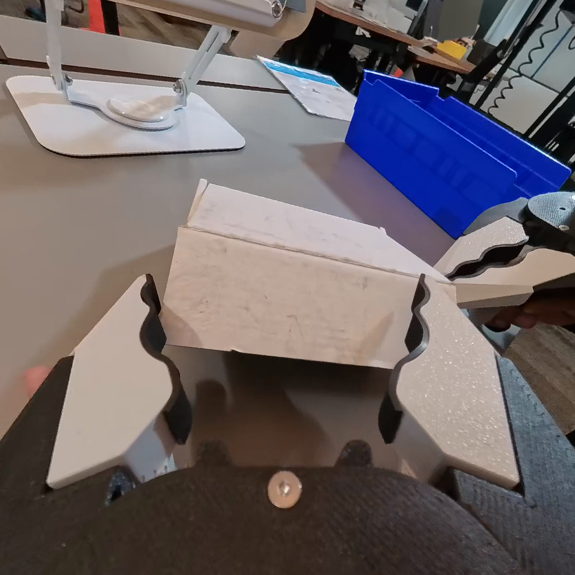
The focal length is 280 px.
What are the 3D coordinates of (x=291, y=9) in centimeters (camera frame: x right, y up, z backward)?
(0.5, 28.6, -30.3)

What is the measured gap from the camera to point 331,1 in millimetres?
2021

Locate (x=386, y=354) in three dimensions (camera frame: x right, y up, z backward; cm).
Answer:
(5.1, -3.5, -14.1)

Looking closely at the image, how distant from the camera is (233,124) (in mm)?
426

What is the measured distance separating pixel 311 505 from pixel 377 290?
4.33 inches

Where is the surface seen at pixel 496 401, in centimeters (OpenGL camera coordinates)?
(5.3, -2.9, -6.9)

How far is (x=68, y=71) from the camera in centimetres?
37.9

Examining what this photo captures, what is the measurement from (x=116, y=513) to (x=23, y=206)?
26.4 cm

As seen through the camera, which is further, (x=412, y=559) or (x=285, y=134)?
(x=285, y=134)

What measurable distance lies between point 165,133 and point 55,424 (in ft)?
1.20

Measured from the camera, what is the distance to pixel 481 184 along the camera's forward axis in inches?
13.68

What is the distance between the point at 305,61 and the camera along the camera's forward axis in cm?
254.4

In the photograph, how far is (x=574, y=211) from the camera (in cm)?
20.1

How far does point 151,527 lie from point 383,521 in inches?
1.49

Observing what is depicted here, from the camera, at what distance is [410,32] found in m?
3.44

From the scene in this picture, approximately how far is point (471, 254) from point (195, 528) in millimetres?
214

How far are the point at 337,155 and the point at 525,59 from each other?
18.308 feet

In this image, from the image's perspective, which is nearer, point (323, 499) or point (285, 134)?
point (323, 499)

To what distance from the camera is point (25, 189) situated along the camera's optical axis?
0.23m

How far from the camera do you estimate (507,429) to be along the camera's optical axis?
6.2cm
